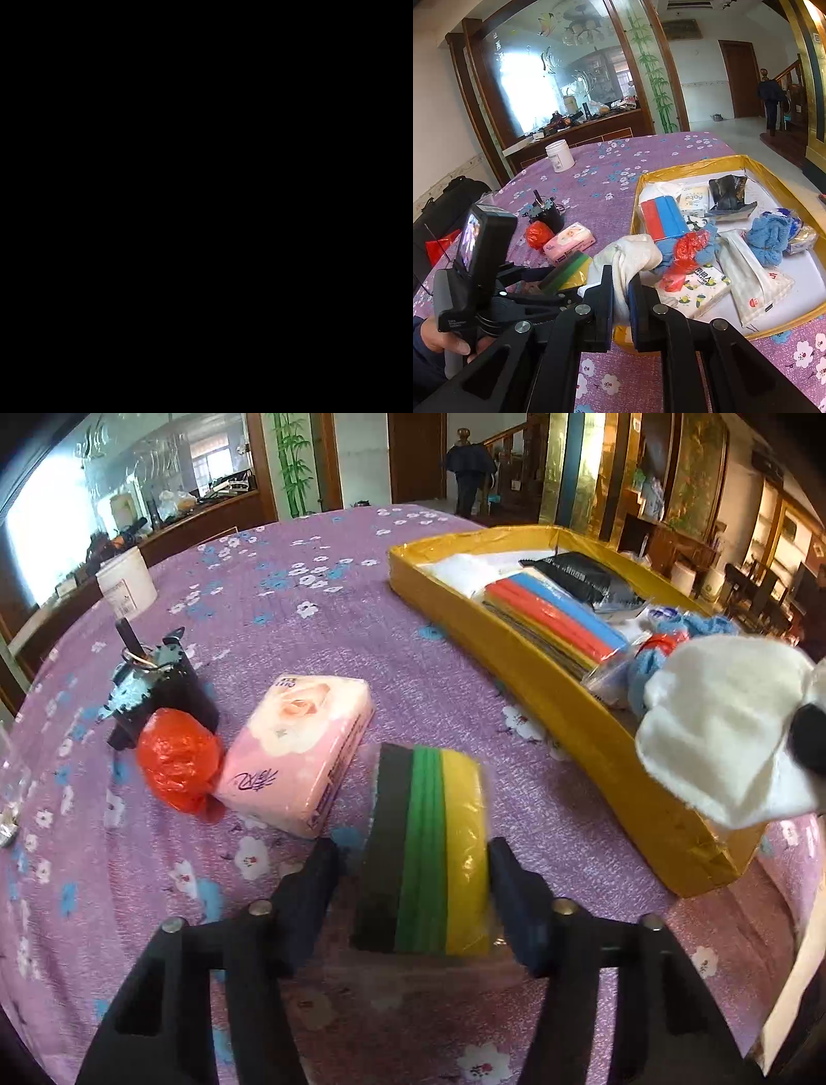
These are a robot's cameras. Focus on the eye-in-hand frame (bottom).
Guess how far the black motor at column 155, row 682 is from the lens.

0.118 m.

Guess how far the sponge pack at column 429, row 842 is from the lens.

0.107 m.

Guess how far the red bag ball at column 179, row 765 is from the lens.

0.099 m.

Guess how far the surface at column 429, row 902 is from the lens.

0.096 m.

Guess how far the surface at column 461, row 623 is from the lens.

0.185 m.

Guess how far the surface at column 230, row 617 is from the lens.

0.253 m.

